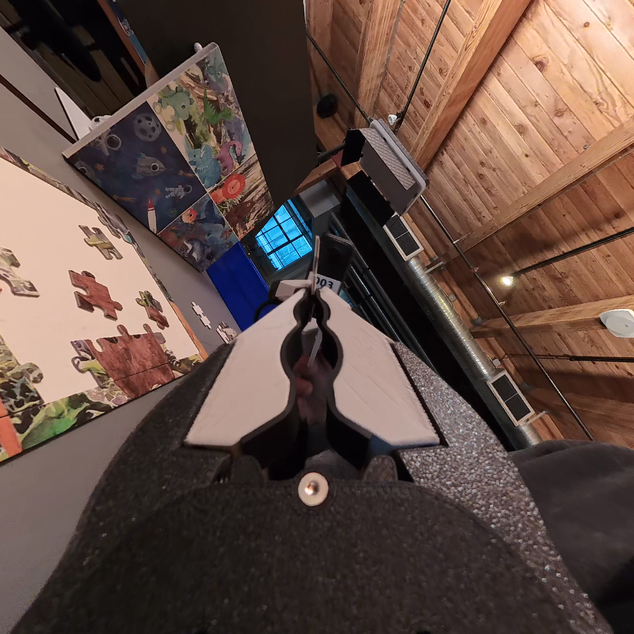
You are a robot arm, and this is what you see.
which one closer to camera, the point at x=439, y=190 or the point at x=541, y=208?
the point at x=541, y=208
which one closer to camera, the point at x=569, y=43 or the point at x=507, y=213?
the point at x=569, y=43
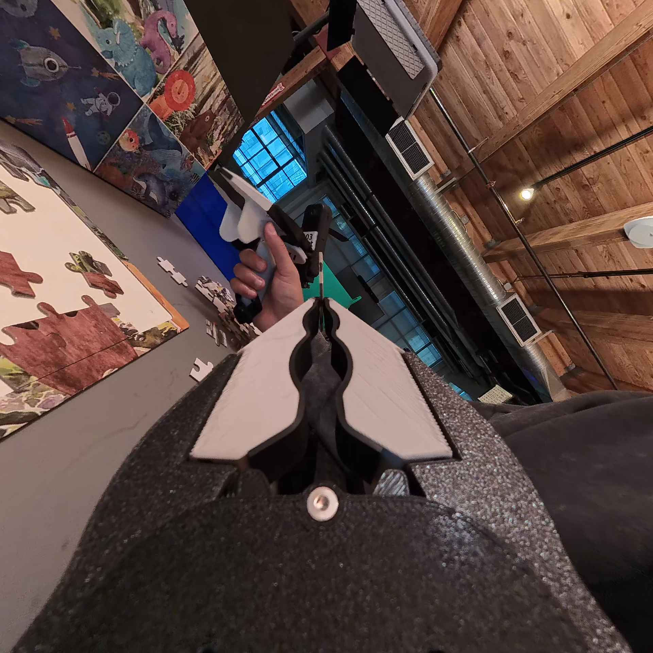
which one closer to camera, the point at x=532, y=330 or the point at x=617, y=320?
the point at x=617, y=320
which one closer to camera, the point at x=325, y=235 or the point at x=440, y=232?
the point at x=325, y=235
